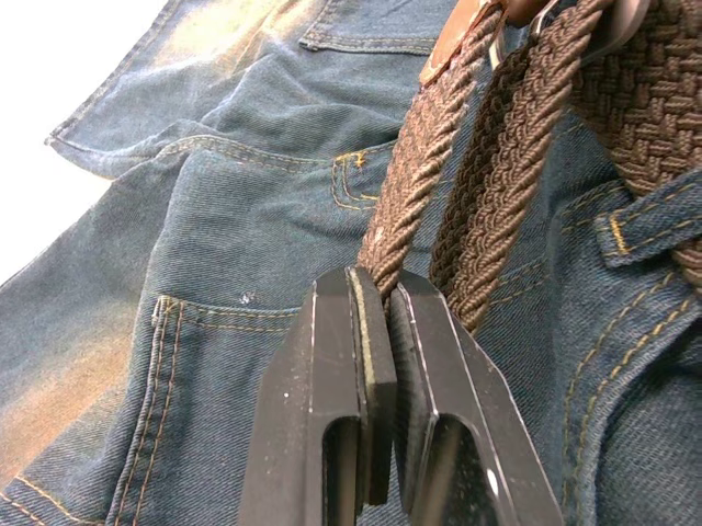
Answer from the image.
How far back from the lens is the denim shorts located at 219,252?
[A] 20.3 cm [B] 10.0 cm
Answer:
[A] 20.3 cm
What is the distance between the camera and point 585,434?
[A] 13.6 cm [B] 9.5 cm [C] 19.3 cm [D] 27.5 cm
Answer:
[B] 9.5 cm
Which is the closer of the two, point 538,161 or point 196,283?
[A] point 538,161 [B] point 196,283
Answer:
[A] point 538,161
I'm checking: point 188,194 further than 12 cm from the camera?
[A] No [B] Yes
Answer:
[B] Yes
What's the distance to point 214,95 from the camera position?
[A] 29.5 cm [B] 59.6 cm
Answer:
[A] 29.5 cm
